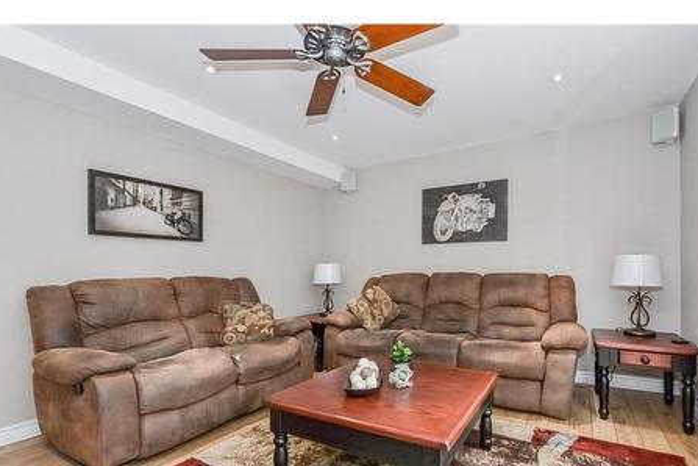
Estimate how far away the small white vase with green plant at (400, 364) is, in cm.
199.3
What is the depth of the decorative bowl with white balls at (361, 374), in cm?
183.6
